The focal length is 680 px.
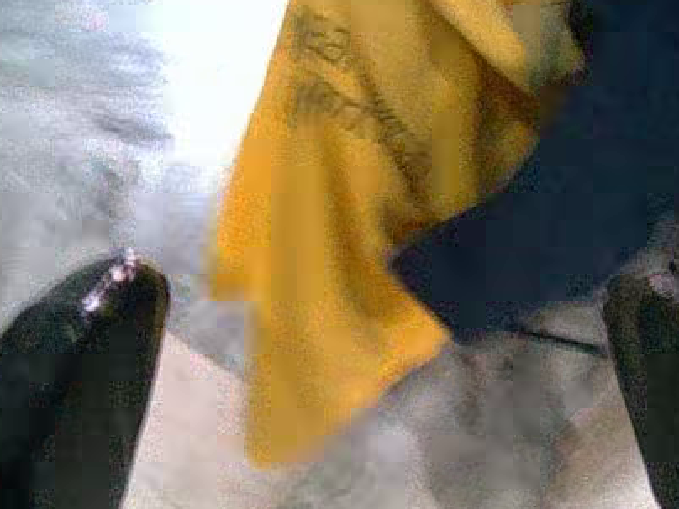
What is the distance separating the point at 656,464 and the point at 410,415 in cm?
96.1

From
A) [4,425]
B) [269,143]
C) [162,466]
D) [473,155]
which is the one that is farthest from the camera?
[162,466]

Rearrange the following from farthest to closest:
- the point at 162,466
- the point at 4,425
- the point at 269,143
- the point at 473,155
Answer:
the point at 162,466, the point at 473,155, the point at 269,143, the point at 4,425

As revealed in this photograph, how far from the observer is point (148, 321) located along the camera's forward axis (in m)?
0.091

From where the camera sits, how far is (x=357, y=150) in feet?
1.475

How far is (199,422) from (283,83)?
0.670 meters

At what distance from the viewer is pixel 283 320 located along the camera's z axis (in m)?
0.519

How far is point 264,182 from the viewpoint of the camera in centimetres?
43.4

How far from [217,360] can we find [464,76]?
0.686 metres

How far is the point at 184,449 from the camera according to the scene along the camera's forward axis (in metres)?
0.915

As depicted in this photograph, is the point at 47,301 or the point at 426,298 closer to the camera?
the point at 47,301

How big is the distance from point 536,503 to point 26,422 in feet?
3.244

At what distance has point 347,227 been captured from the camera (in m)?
0.495

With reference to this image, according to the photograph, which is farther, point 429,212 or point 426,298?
point 429,212

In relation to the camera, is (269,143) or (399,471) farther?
(399,471)

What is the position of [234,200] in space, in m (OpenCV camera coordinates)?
(-0.069, -0.035, 0.451)

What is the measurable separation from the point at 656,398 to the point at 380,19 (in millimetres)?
353

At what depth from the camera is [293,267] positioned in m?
0.481

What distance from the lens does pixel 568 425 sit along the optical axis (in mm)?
1054

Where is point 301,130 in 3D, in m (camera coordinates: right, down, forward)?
(-0.023, -0.075, 0.418)

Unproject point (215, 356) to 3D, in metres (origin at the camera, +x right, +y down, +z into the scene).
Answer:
(-0.189, 0.157, 1.041)

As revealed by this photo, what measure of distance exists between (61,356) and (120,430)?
2.0 centimetres

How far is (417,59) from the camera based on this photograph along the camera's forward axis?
44.2 centimetres
